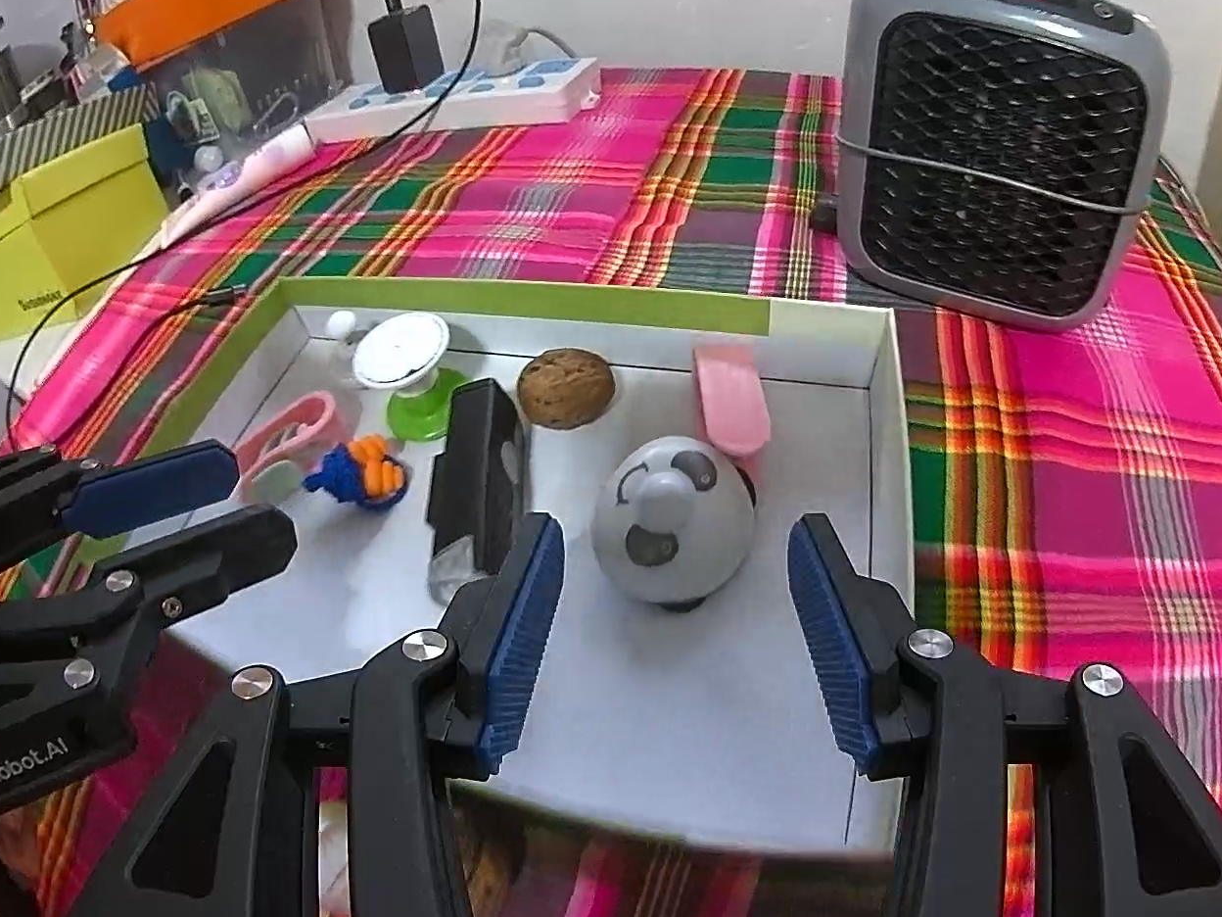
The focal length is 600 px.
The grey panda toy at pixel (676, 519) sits 0.146 m from the camera.
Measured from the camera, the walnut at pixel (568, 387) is 0.176 m away.
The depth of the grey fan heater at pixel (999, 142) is 0.163 m.
